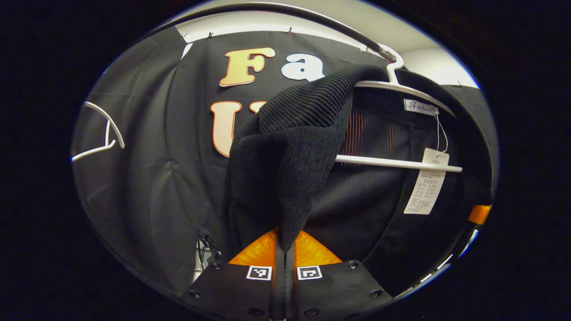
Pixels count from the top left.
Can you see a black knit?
yes
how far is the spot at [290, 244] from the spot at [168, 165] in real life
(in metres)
About 0.799 m, straight-line.
